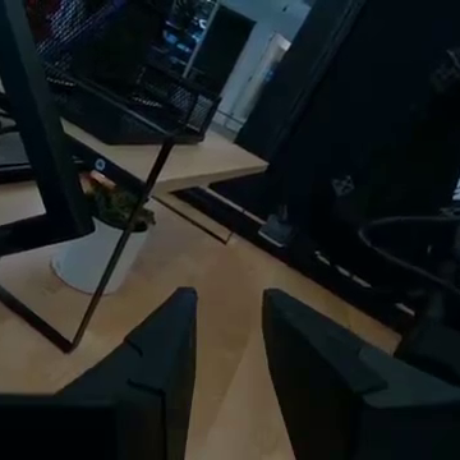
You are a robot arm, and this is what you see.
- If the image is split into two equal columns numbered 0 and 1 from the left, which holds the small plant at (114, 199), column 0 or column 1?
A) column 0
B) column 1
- A
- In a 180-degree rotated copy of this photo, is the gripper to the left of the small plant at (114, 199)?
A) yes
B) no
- A
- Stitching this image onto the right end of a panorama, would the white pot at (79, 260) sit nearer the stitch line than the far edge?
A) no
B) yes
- B
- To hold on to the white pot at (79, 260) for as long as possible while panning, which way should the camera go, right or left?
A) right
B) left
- B
